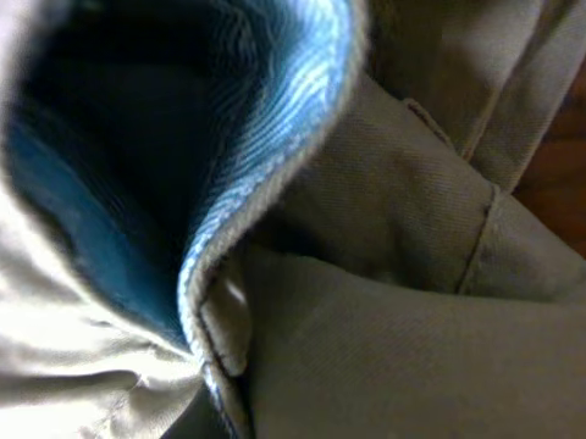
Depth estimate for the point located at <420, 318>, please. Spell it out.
seventy-six millimetres
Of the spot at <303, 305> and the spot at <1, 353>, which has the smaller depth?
the spot at <303, 305>
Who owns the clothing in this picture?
The photo can't show who owns it.
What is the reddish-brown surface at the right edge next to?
The brownish-grey cloth
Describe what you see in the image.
A close-up of crumpled fabric, with brownish-grey stitched cloth on the right, a blue striped patch near the top, pale cloth at the lower left, and a bit of reddish-brown surface at the right edge.
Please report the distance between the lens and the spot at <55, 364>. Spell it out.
one hundred forty-two millimetres
